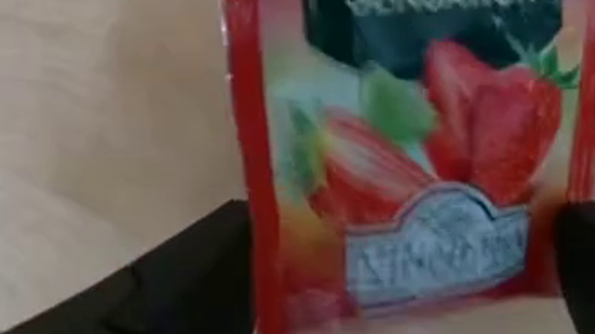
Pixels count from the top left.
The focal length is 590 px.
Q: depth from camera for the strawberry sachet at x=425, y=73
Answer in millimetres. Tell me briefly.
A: The depth of the strawberry sachet at x=425, y=73 is 83 millimetres.
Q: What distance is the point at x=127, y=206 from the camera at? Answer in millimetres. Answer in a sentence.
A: Looking through the camera, the point at x=127, y=206 is about 118 millimetres away.
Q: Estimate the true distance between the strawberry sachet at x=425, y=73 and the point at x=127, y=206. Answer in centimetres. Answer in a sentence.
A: A string stretched from the strawberry sachet at x=425, y=73 to the point at x=127, y=206 would measure 6.6 centimetres.
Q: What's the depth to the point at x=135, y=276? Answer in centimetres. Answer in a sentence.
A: The distance from the camera to the point at x=135, y=276 is 7.5 centimetres.
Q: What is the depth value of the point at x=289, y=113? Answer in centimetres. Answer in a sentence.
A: Measured from the camera, the point at x=289, y=113 is 8.3 centimetres away.
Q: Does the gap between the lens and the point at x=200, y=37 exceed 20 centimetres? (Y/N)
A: N
